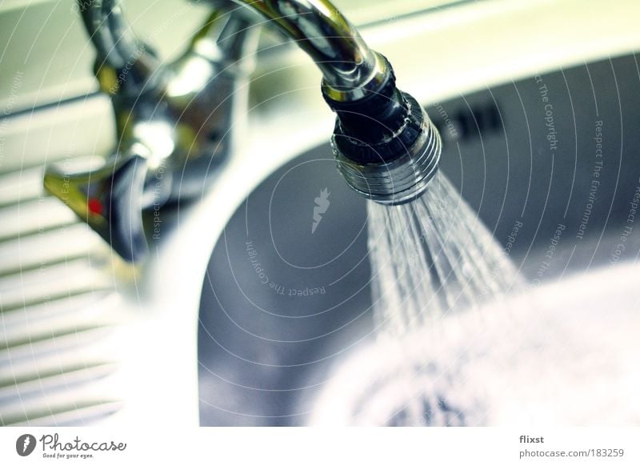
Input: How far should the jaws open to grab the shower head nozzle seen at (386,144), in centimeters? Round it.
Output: 4 cm
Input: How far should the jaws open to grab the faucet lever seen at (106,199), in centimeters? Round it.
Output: 6 cm
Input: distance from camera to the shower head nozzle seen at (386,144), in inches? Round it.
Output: 17 in
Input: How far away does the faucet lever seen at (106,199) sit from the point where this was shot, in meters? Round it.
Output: 0.54 m
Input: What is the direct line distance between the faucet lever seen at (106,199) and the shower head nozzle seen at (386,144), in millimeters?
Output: 168 mm
